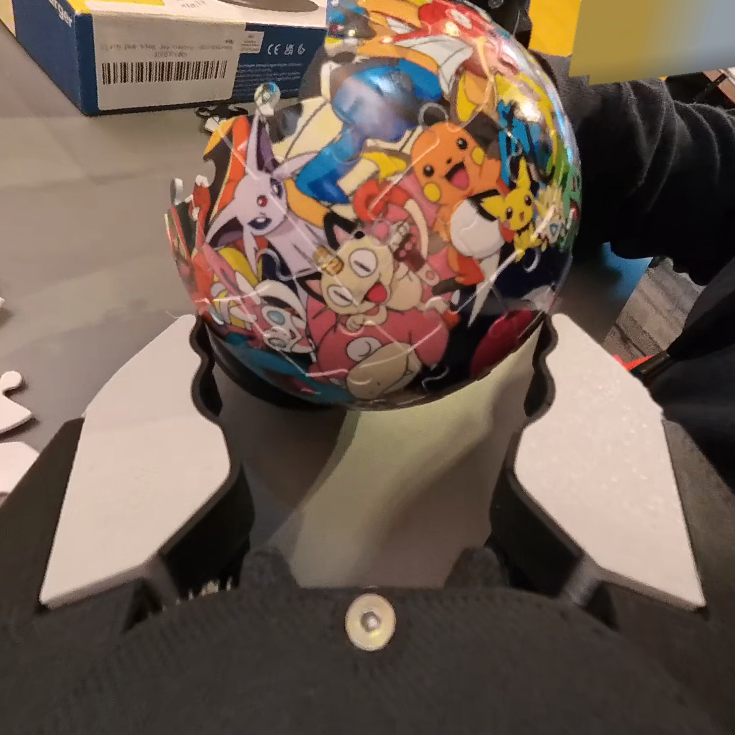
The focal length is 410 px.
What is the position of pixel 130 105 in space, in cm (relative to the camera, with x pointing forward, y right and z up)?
(19.9, -12.0, 13.4)

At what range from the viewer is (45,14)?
165 mm

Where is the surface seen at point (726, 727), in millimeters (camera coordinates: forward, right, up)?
(46, 39, -39)

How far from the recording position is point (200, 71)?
0.209 m

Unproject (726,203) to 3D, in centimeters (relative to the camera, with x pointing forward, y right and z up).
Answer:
(26.6, 24.5, 11.3)

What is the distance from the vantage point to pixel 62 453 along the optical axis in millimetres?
78

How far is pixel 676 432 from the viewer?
0.261 ft

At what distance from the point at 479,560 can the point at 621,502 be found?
0.089 feet

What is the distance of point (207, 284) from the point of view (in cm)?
10.0

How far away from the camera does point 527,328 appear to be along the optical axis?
0.111 metres

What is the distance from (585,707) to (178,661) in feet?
0.145

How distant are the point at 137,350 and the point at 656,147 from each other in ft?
1.015

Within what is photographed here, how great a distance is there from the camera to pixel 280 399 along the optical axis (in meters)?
0.162

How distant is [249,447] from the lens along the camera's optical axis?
16.1cm

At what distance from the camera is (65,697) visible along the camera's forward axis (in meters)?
0.046

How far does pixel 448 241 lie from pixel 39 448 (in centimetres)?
14.0
